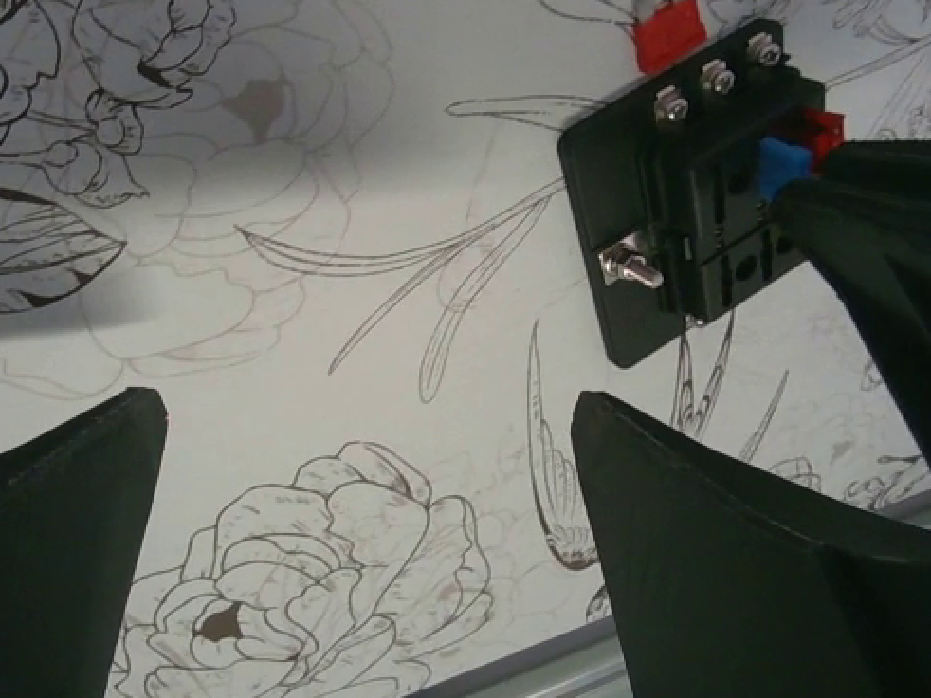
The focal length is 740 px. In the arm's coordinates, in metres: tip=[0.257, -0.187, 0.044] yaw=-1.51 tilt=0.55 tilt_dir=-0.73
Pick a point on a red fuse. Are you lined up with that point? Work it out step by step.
Red fuse: pixel (666, 36)
Spot straight below the gripper: (282, 317)
Gap right in the image ~ 0.103 m
Gap up in the image ~ 0.060 m
Image right, in the arm's axes = (cos(yaw), sin(yaw)) = (cos(-1.51), sin(-1.51)) = (0.061, -0.998)
Image up, in the arm's axes = (-sin(yaw), cos(yaw)) = (0.998, 0.061)
Move = gap right * image right + gap up * image up = 0.103 * (0.061, -0.998) + 0.060 * (0.998, 0.061) = (0.066, -0.099) m
Goal = tip + move = (0.257, -0.187) + (0.066, -0.099) = (0.323, -0.286) m
Length of the move = sqrt(0.066**2 + (-0.099)**2) = 0.119 m
Lined up (within 0.02 m)? 0.119 >= 0.02, so no
